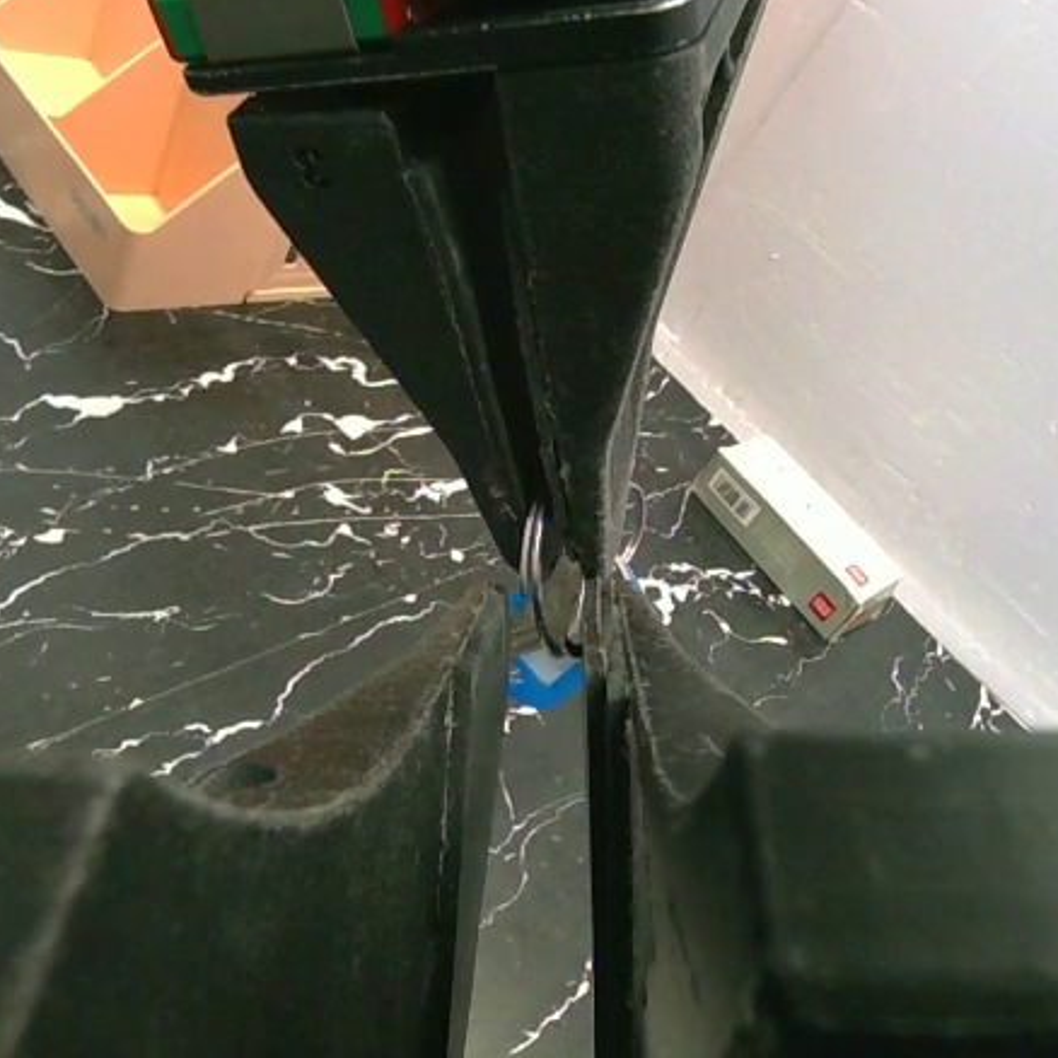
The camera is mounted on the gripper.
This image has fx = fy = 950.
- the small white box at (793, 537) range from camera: 50.0 centimeters
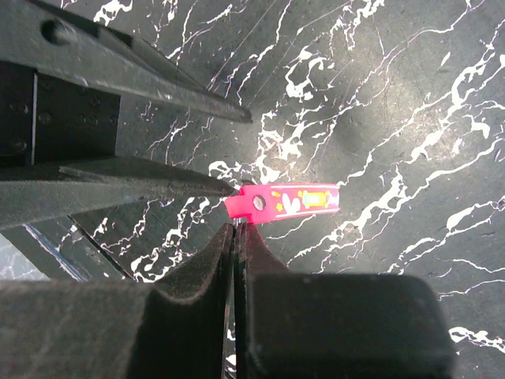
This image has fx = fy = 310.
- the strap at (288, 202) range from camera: 16.2 centimeters
